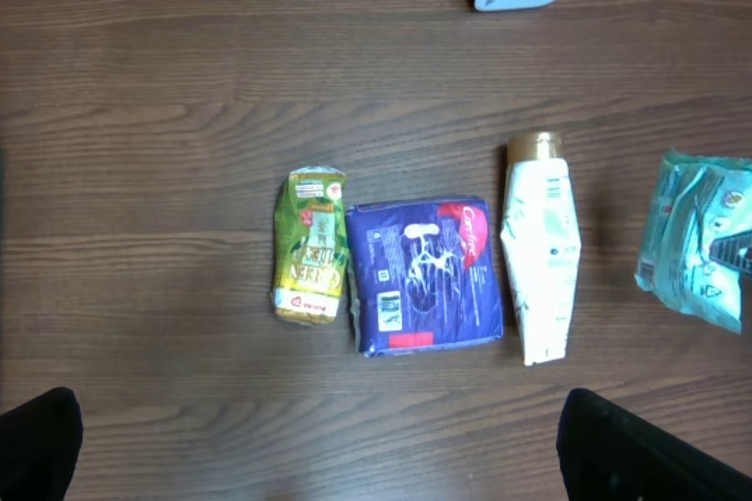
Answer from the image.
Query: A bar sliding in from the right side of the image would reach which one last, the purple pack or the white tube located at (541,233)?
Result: The purple pack.
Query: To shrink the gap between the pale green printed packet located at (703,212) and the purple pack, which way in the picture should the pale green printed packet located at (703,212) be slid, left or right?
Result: Left.
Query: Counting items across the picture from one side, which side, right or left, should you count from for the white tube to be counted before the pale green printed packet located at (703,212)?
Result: Left.
